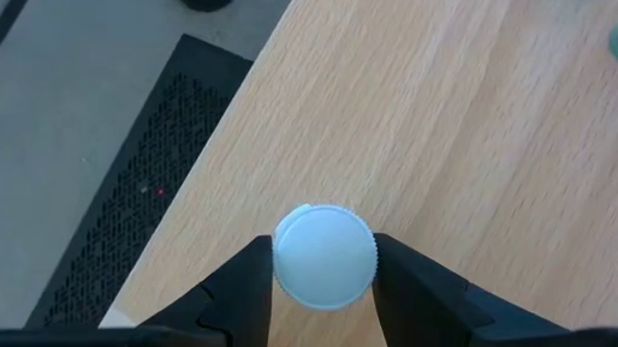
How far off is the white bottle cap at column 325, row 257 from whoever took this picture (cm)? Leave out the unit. 9.5
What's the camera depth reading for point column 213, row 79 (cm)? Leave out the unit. 63.4
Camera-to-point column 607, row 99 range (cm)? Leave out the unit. 16.4
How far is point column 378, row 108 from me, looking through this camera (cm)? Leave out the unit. 17.1
